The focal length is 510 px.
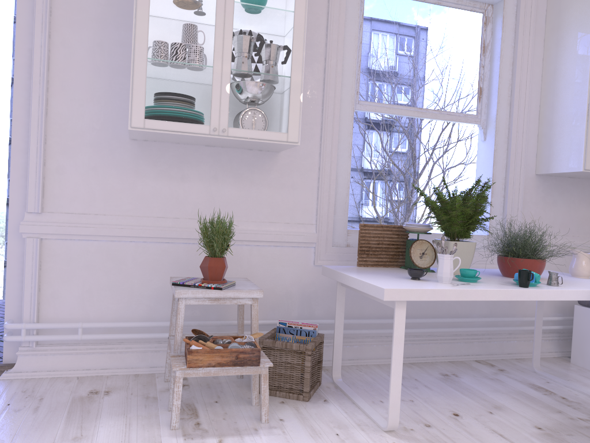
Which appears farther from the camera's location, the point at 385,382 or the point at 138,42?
the point at 385,382

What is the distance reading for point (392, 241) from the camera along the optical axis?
283 centimetres

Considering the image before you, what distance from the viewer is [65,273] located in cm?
264

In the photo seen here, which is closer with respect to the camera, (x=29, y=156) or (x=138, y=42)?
(x=138, y=42)

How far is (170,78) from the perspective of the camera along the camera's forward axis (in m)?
2.37

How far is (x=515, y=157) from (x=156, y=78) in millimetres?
2375

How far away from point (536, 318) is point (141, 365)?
7.65 feet

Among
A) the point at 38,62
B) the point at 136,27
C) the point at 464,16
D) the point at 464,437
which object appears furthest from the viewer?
the point at 464,16

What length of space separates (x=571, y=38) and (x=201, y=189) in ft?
8.17

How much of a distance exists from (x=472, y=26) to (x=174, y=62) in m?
2.14

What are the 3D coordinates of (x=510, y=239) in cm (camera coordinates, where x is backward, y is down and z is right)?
(-262, 9, 111)

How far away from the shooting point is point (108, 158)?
105 inches

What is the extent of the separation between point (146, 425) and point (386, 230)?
1543 millimetres

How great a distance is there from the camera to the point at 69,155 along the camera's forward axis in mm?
2621

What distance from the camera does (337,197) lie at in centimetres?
309

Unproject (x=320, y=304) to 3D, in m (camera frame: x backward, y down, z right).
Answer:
(-3.05, 0.50, 0.15)

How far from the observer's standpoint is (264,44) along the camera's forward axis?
2.49 meters

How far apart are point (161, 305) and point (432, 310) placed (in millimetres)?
1690

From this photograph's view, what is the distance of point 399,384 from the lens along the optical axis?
2.13m

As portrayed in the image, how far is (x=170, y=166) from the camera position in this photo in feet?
9.08

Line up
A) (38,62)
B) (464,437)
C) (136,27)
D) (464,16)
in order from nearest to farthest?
1. (464,437)
2. (136,27)
3. (38,62)
4. (464,16)

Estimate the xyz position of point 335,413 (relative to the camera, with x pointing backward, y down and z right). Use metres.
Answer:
(-2.31, 0.87, 0.18)

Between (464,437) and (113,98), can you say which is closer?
(464,437)
